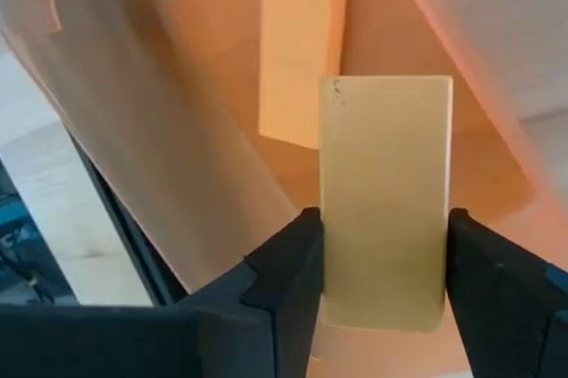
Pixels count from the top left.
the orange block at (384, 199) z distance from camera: 92 millimetres
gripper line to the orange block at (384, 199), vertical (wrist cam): 16 millimetres up
